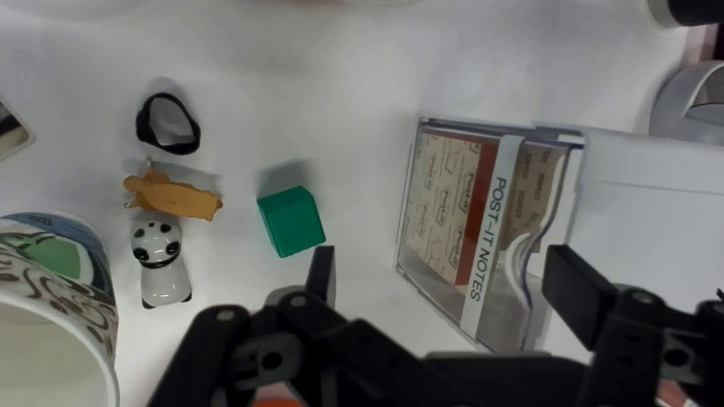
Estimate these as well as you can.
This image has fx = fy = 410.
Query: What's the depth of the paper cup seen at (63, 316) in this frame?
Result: Approx. 12.7 cm
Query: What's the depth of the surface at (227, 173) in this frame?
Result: Approx. 24.4 cm
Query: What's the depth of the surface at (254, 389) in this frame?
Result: Approx. 11.5 cm
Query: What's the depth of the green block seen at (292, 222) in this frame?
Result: Approx. 24.0 cm
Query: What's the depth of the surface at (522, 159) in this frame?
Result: Approx. 18.4 cm
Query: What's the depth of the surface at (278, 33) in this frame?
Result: Approx. 23.4 cm
